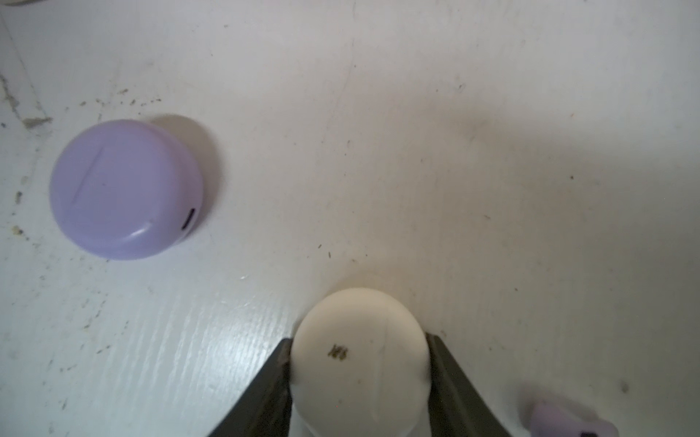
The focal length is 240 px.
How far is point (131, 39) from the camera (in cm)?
11.1
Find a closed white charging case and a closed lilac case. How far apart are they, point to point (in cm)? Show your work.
Closed white charging case: pixel (360, 363), depth ≈ 7.9 cm
Closed lilac case: pixel (124, 189), depth ≈ 8.6 cm
Difference across the image ≈ 9.8 cm
Depth difference = 8.6 - 7.9 = 0.7 cm
Total distance = sqrt(difference across the image^2 + depth difference^2) = sqrt(9.8^2 + 0.7^2) = 9.8 cm
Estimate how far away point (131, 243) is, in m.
0.085
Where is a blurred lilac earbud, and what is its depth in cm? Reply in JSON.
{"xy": [568, 421], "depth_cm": 8.9}
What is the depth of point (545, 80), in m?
0.109
